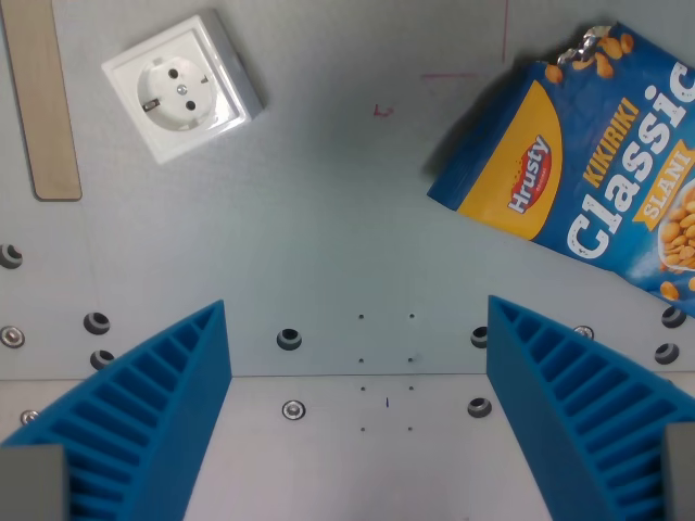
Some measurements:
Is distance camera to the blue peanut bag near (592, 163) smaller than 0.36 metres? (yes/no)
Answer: No.
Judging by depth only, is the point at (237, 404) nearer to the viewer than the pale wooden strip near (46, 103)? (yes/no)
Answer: No.
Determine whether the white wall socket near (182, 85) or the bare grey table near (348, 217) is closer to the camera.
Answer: Pretty sure it's the white wall socket.
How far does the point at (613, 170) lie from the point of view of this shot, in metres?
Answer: 0.502 metres.
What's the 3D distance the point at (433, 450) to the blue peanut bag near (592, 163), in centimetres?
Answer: Roughly 32.9 centimetres.
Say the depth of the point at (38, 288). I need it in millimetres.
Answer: 573 millimetres from the camera.
